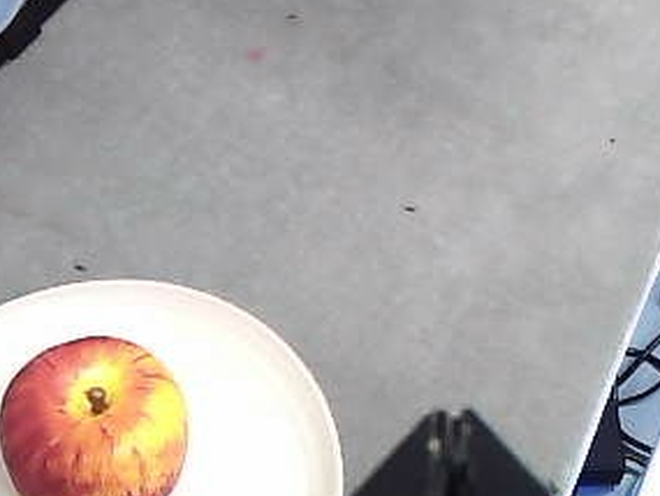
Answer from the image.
Give the pixel coordinates of the apple. It may not be in the frame, in which case answer "not visible".
(93, 432)
What's the as-the-crow-flies distance from the spot at pixel (223, 483) to the spot at pixel (330, 425) in millimetres? A rough figure will do.
Approximately 52 millimetres
Let me know the depth of the spot at pixel (163, 300). Give it in millimetres. A rough figure will do.
Approximately 508 millimetres
